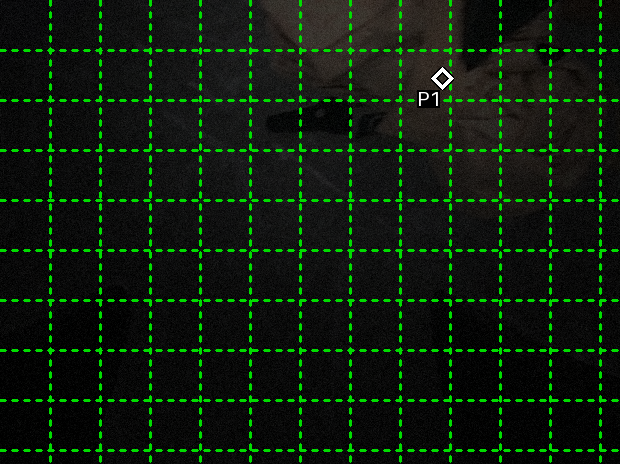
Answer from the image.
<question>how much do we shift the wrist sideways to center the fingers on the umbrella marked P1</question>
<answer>2.7 in to the right</answer>
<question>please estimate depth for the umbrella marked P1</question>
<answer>Approx. 9.0 in</answer>
